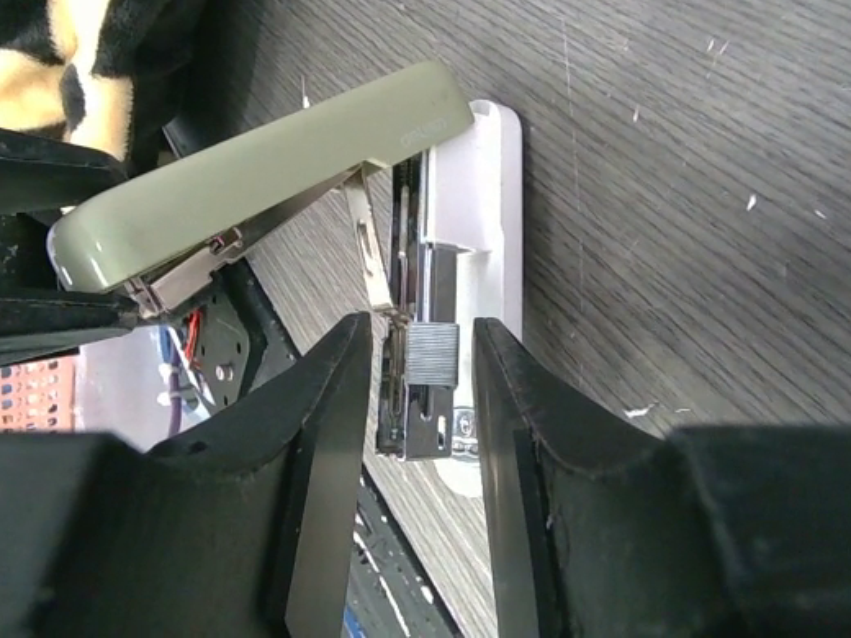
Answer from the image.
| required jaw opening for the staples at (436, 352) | 12 mm |
